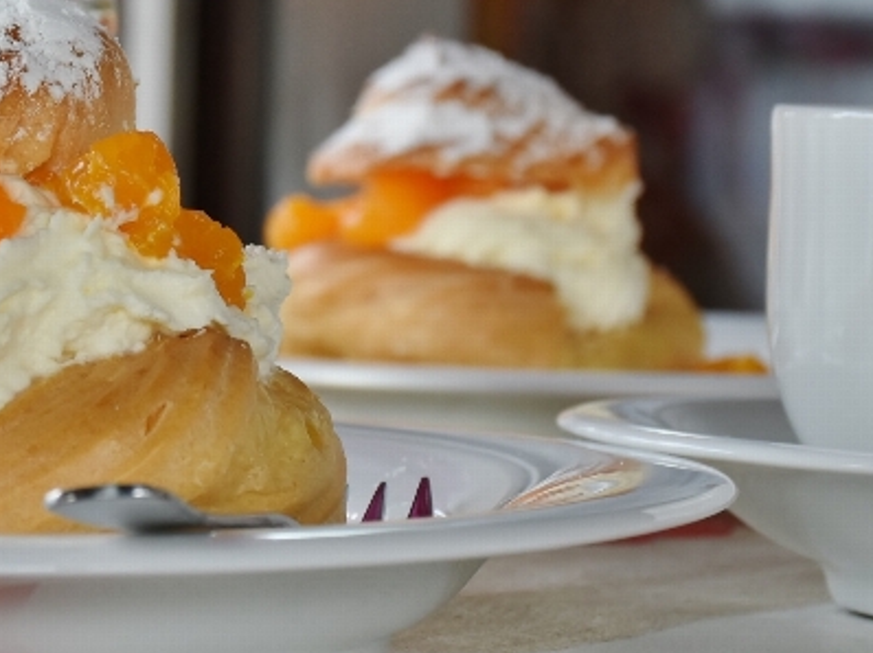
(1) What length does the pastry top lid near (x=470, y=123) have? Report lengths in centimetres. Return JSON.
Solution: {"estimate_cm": 5.6}
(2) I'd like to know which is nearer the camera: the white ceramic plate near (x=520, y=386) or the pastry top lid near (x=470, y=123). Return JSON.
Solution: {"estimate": "white ceramic plate"}
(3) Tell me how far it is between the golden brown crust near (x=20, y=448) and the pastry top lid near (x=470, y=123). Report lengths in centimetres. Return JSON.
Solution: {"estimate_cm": 29.2}
